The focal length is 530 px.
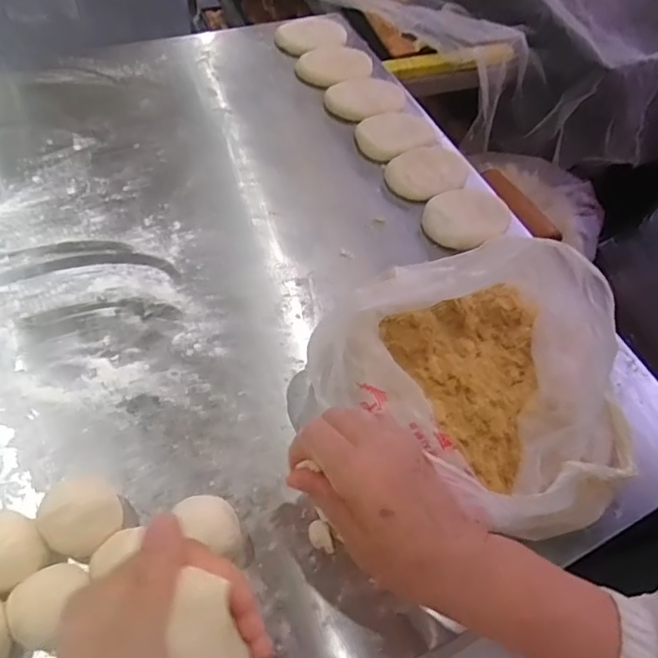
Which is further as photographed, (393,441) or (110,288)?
(110,288)

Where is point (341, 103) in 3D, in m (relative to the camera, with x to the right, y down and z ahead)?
(0.016, -0.293, 0.693)

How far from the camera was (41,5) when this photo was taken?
6.826 feet

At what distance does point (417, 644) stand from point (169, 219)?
47.6 centimetres

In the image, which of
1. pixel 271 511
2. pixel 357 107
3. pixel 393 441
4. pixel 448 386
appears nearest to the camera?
pixel 393 441

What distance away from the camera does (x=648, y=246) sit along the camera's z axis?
0.896 m

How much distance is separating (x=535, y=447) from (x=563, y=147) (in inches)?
27.94

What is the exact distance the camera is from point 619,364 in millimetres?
554

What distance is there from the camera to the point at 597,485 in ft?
1.378

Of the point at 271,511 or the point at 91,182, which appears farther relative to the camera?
the point at 91,182

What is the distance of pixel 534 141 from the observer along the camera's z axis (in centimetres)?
95.7

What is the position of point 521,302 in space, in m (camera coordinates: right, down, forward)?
(0.184, -0.026, 0.509)

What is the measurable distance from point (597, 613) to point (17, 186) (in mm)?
639

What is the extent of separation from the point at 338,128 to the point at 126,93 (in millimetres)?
272

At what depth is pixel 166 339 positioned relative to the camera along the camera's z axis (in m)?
0.500

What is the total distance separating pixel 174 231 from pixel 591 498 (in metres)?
0.467

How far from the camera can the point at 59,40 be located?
2140mm

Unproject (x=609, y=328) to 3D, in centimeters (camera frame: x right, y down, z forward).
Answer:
(23.3, 0.0, 44.3)

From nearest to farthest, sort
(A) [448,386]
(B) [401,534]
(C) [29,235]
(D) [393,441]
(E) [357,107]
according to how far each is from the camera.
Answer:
(B) [401,534]
(D) [393,441]
(A) [448,386]
(C) [29,235]
(E) [357,107]

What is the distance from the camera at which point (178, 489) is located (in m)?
0.431

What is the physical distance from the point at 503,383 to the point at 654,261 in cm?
58.7

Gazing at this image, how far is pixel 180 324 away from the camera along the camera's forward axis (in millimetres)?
511

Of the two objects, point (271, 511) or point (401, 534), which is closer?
point (401, 534)
